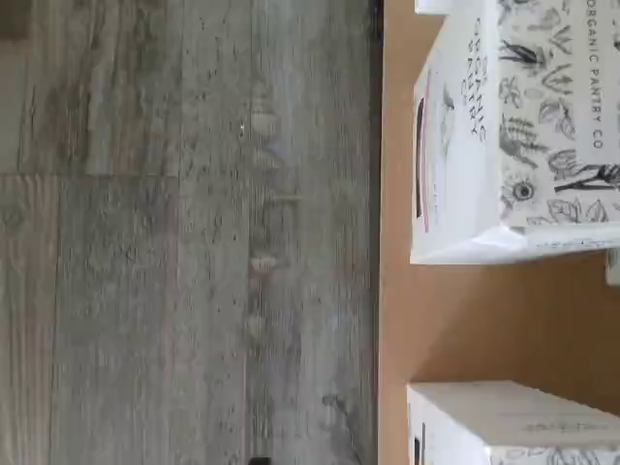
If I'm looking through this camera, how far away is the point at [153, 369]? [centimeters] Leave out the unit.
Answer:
43.8
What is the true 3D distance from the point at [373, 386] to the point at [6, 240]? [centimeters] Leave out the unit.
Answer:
29.9
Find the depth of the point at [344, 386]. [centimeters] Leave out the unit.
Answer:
44.0
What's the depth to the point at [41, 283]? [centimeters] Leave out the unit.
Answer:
44.3
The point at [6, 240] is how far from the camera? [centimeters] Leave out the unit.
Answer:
44.6
